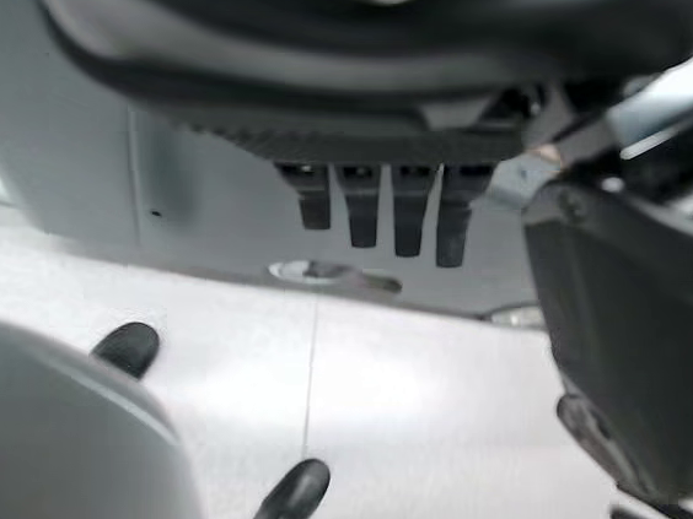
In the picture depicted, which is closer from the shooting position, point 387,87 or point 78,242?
point 387,87

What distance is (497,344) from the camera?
2.574ft

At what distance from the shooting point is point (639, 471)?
73mm

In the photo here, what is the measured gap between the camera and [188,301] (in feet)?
1.897

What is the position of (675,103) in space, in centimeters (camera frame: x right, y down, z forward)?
(4.9, -2.4, 5.3)

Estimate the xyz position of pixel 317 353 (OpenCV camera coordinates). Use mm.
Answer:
(-48, 158, 624)

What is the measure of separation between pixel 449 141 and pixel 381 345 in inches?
24.93

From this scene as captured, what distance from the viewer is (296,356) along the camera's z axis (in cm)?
61.0

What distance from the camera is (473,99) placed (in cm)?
5.6

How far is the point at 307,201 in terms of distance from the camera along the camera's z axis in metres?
0.132

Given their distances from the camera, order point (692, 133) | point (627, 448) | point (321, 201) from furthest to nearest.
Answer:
1. point (321, 201)
2. point (627, 448)
3. point (692, 133)

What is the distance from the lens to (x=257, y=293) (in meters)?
0.620

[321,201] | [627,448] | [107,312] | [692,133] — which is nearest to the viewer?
[692,133]

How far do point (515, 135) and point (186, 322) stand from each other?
0.578 meters

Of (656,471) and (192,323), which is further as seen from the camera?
(192,323)

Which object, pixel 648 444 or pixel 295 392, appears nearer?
pixel 648 444

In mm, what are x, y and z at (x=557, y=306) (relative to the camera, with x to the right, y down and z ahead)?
(46, 10, 77)

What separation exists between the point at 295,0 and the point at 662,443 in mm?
97

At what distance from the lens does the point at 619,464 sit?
0.079 meters

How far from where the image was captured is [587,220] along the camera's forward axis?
0.211ft

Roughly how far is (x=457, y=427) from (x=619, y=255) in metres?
0.714

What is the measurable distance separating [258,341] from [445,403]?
1.211ft

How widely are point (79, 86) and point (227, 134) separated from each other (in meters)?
0.275
